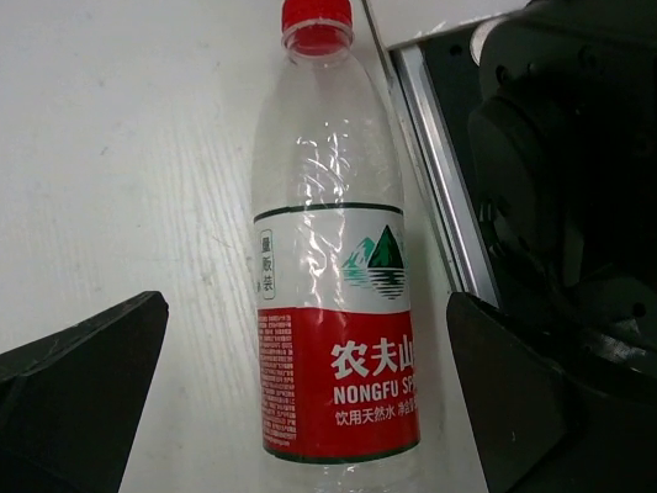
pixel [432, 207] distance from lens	22 cm.
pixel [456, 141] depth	22 cm.
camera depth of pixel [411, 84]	23 cm.
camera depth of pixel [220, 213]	24 cm.
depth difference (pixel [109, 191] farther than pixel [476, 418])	12 cm.
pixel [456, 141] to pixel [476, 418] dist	14 cm.
